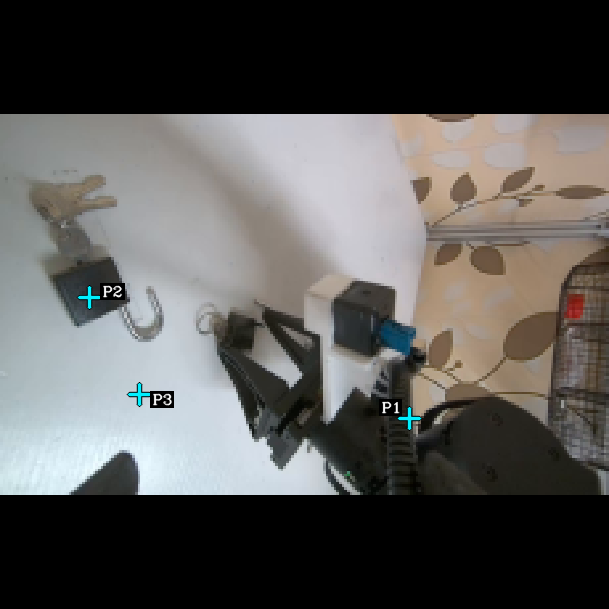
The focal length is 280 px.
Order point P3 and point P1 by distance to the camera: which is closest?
point P1

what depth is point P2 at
Close to 15.0 cm.

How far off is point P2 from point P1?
It comes to 17.1 cm.

